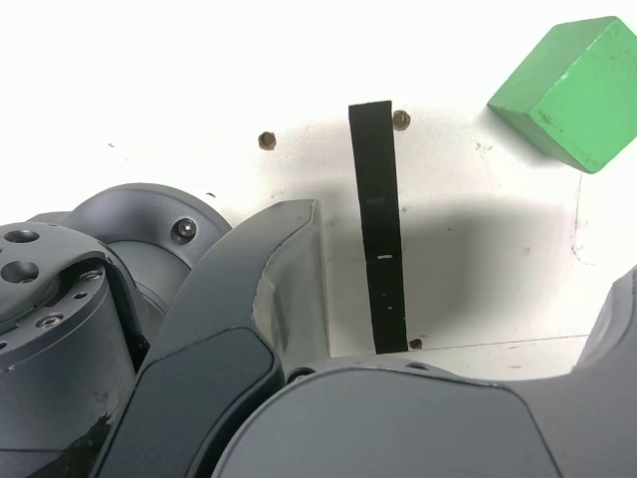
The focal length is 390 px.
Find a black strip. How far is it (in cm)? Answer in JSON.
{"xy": [370, 119], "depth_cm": 18.2}
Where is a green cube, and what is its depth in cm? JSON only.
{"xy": [569, 99], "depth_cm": 14.0}
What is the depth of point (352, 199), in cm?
20.0
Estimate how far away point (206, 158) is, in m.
0.19
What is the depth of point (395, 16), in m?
0.16
